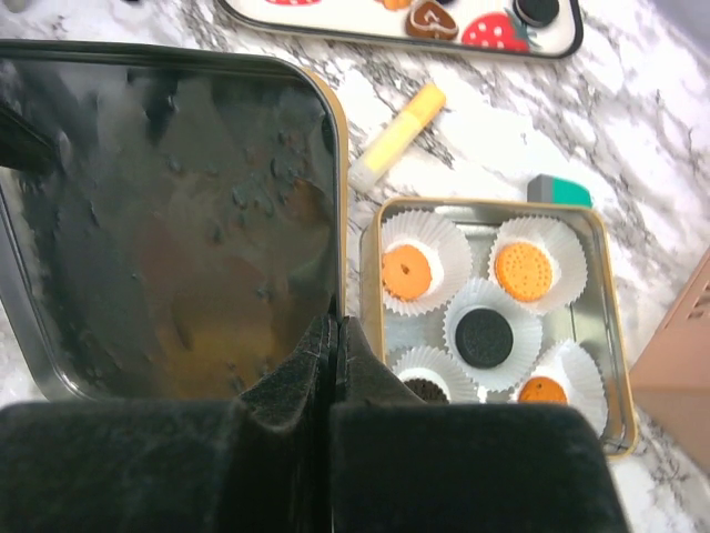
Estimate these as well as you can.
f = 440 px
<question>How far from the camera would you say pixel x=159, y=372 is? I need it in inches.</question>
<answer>7.7 in.</answer>
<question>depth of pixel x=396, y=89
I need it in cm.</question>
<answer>Maybe 38.8 cm.</answer>
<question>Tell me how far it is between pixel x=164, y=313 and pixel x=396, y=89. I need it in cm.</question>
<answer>Looks like 29.7 cm.</answer>
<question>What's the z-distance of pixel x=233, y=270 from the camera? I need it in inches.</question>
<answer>Approximately 6.4 in.</answer>
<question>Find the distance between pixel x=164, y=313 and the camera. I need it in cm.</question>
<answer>I'd estimate 18.0 cm.</answer>
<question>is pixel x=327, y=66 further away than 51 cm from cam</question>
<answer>nope</answer>
